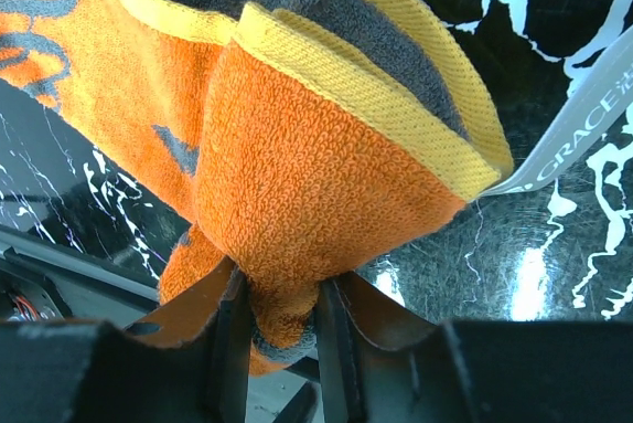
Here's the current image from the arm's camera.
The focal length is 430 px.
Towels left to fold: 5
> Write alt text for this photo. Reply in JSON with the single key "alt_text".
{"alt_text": "A gripper pinching an orange, yellow and grey towel above a dark, glossy surface with white marble-like veins."}
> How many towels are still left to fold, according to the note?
5 towels
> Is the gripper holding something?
Yes, it is.
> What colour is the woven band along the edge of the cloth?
Yellow
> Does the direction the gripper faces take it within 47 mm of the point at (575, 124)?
no
